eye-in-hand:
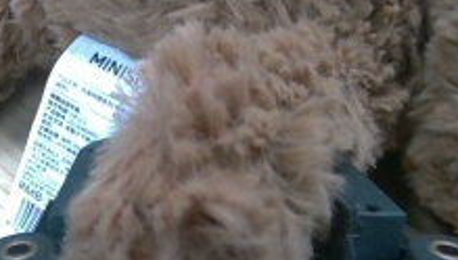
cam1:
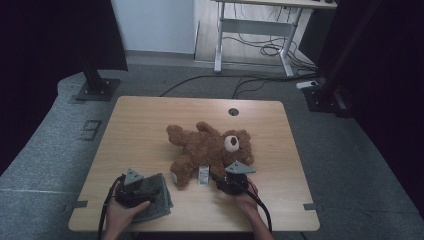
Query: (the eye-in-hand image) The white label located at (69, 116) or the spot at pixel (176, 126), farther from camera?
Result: white label located at (69, 116)
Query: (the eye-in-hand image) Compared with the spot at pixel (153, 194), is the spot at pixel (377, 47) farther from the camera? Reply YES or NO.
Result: YES
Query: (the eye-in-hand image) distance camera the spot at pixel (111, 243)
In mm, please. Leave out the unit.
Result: 61
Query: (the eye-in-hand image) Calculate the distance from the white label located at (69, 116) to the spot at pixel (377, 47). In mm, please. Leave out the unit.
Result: 85
